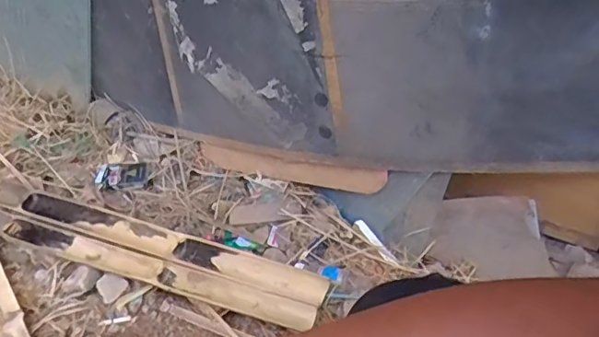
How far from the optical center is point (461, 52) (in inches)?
31.13

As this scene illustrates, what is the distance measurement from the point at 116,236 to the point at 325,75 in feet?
1.657

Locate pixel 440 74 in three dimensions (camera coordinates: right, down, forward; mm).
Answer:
(221, -147, 838)

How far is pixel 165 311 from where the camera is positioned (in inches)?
37.62

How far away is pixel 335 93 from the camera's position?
2.994 ft

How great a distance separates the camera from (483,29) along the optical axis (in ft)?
2.471

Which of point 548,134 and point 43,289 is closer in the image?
point 548,134

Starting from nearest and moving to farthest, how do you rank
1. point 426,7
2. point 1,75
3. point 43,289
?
point 426,7 → point 43,289 → point 1,75

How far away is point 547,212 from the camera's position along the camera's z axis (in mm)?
940

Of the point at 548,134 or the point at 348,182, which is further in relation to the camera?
the point at 348,182

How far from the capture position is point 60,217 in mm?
1082

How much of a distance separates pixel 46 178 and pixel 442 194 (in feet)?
2.831

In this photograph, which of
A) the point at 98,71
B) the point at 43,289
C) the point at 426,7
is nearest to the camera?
the point at 426,7

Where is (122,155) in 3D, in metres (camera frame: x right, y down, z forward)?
(-0.397, -0.030, 1.204)

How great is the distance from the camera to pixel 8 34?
147.1cm

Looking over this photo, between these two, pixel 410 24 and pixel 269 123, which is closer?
pixel 410 24

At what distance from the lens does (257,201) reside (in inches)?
43.41

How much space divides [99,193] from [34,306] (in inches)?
9.80

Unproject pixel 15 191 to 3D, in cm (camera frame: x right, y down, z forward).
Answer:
(-60.6, 4.8, 114.7)

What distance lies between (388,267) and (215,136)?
473mm

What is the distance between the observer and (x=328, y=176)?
3.380 ft

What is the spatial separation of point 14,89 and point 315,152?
0.944m

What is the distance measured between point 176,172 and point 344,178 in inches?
15.41
